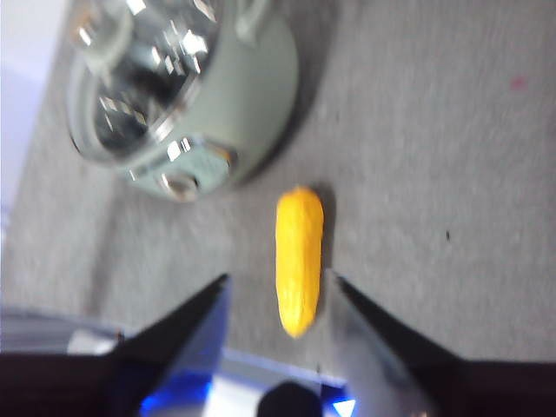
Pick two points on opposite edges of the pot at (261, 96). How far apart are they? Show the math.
True size ≈ 25.2 cm
Opposite edges: (66, 100), (294, 100)
Size in the image = 294 − 66 = 228 px
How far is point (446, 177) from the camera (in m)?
0.322
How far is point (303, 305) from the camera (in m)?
0.353
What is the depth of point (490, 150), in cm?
30.7
